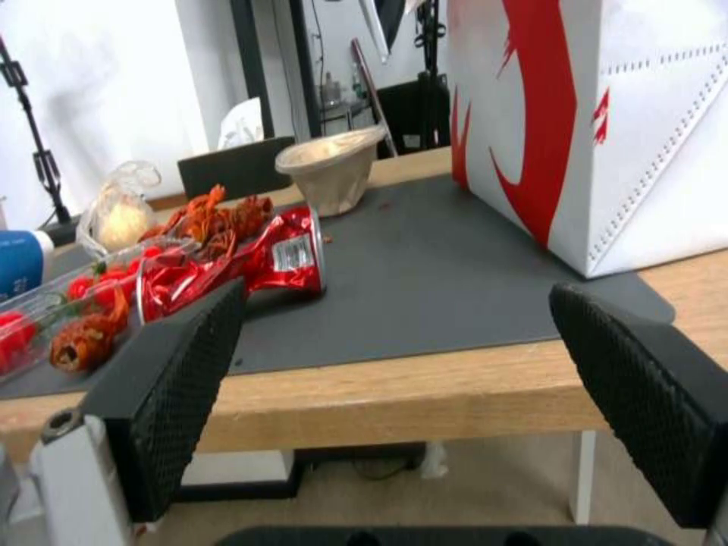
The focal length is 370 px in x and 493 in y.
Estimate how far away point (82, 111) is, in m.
0.89
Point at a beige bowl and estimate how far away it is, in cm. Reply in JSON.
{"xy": [330, 167], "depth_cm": 45.9}
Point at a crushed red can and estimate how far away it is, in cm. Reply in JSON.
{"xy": [284, 258], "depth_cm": 29.3}
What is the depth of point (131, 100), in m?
0.85
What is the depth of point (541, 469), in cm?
110.7
